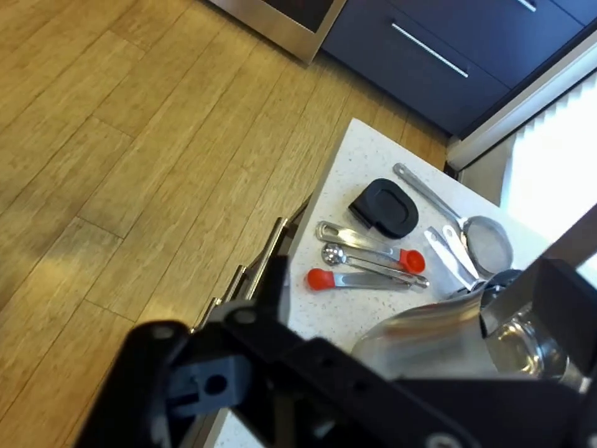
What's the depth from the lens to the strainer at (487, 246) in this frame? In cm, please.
48.9
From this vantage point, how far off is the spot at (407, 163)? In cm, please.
50.3
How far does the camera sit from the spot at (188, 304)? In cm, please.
126.1
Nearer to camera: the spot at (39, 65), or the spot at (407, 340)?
spot at (407, 340)
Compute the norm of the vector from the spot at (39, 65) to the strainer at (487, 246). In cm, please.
139.0
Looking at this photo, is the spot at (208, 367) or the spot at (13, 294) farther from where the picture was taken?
spot at (13, 294)
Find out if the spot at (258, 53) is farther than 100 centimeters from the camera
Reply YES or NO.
YES
